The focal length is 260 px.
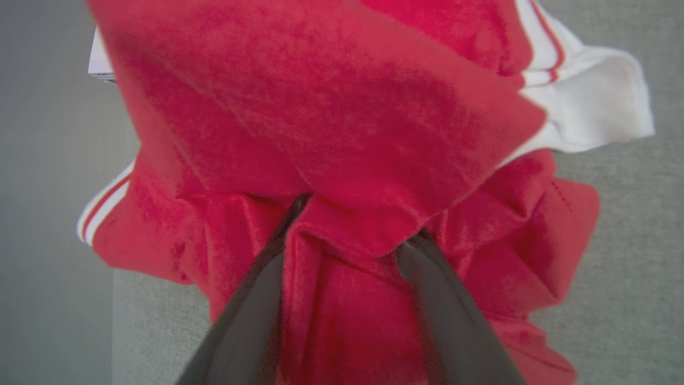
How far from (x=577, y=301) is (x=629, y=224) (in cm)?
3.4

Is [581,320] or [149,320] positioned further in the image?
[149,320]

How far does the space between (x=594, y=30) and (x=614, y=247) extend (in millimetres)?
85

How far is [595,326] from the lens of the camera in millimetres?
90

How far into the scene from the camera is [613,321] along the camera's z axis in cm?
8.8

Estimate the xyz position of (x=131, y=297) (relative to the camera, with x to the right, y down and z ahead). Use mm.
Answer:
(-123, 67, 151)

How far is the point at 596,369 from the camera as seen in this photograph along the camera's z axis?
88 mm

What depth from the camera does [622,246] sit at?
0.090m

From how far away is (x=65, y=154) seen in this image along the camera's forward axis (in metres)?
0.610

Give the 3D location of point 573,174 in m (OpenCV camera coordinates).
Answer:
(0.088, -0.004, 0.095)

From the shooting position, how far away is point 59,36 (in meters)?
0.682

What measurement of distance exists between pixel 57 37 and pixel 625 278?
116.5 centimetres

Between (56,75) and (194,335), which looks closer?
(194,335)

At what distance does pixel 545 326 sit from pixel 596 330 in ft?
0.057

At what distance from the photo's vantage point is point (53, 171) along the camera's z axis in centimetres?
62.9

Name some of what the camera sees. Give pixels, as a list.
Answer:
- white sleeve (588, 101)
- garment (331, 123)

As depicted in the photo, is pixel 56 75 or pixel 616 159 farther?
pixel 56 75

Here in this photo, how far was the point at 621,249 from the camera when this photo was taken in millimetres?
89
